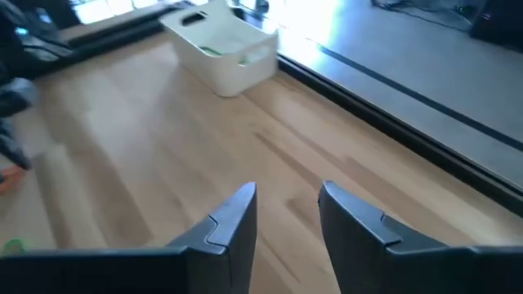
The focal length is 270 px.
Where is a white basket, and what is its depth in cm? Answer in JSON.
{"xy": [231, 69], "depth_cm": 40.4}
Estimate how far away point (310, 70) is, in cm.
45.1
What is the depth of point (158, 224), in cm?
29.9
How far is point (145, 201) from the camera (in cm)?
32.0
